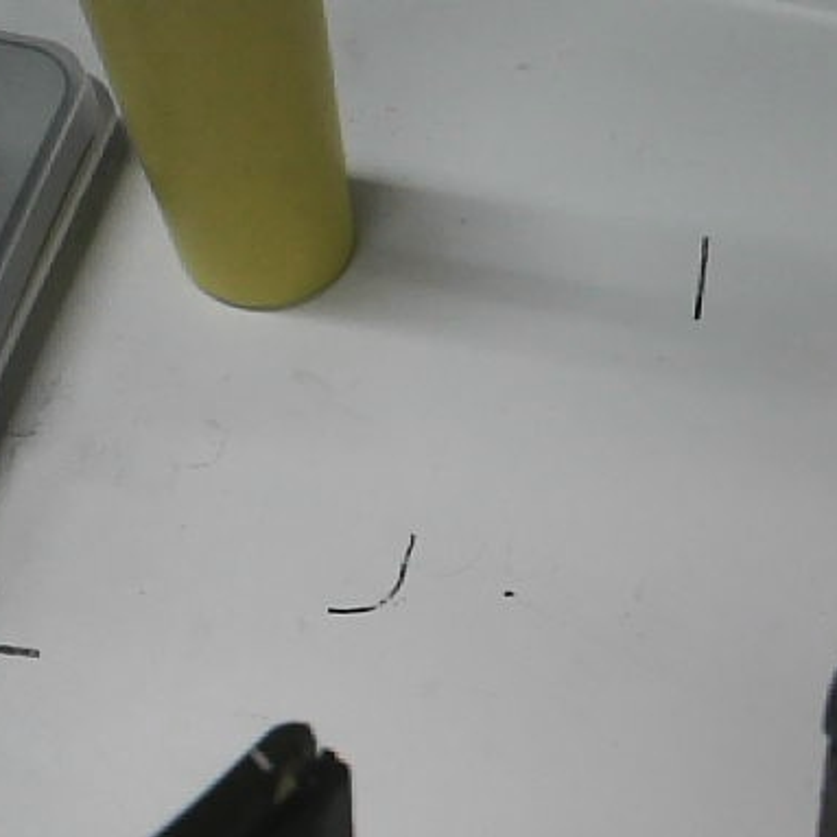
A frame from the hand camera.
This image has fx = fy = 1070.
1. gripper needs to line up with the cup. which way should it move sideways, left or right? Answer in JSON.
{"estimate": "left"}
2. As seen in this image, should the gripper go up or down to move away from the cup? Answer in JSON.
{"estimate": "down"}
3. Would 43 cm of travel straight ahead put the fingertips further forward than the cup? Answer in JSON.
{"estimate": true}
